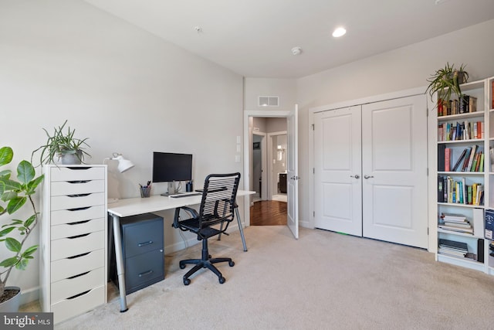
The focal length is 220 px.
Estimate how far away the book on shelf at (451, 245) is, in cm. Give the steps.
Edges: (438, 243), (467, 246)
True size ~ 33.8 cm
Size in pixels = sqrt((467 - 438)**2 + (246 - 243)**2) = 29 px
Distance from the camera = focal length * true size / size in pixels = 220 * 33.8 / 29 = 256.4 cm
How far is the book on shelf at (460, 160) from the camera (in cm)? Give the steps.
Edges: (467, 148), (453, 171)
True size ~ 29.5 cm
Size in pixels = sqrt((467 - 453)**2 + (171 - 148)**2) = 27 px
Distance from the camera = focal length * true size / size in pixels = 220 * 29.5 / 27 = 240.4 cm
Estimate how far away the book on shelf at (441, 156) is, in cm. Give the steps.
Edges: (441, 143), (441, 171)
True size ~ 31.6 cm
Size in pixels = 171 - 143 = 28 px
Distance from the camera = focal length * true size / size in pixels = 220 * 31.6 / 28 = 248.3 cm
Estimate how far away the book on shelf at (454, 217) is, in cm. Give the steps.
Edges: (440, 216), (466, 219)
True size ~ 30.8 cm
Size in pixels = sqrt((466 - 440)**2 + (219 - 216)**2) = 26 px
Distance from the camera = focal length * true size / size in pixels = 220 * 30.8 / 26 = 260.6 cm
